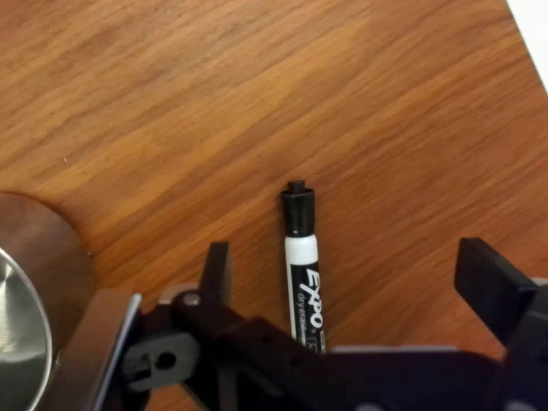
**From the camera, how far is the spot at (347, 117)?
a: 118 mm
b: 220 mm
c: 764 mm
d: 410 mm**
b

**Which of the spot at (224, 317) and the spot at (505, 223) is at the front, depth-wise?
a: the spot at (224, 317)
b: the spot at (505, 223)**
a

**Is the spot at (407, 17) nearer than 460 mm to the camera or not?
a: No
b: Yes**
b

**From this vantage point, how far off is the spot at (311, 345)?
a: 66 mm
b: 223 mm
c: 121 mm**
b

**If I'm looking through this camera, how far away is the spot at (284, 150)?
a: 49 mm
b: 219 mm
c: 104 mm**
b

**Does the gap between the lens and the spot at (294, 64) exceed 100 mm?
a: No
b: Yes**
b

